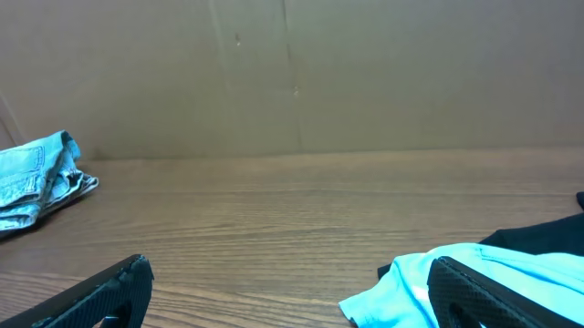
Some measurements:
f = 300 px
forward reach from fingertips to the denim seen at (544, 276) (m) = 0.14
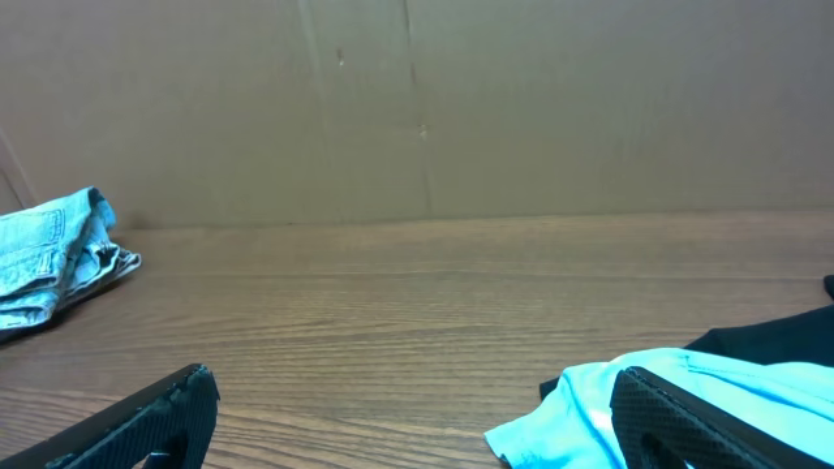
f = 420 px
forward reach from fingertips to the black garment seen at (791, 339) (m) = 0.19
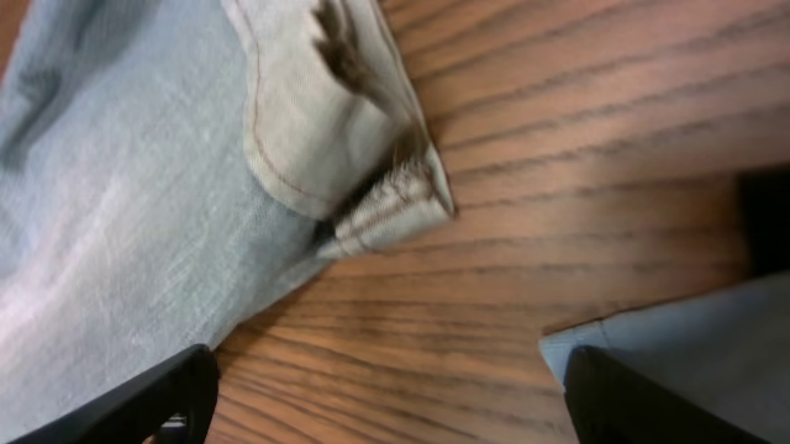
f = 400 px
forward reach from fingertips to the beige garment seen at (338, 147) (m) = 0.04
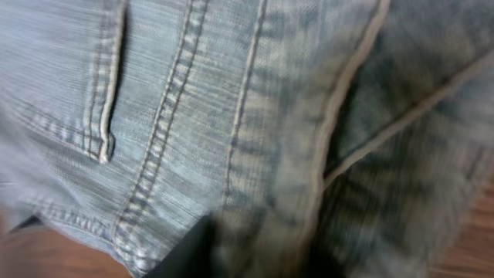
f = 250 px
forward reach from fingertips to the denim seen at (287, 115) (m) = 0.05
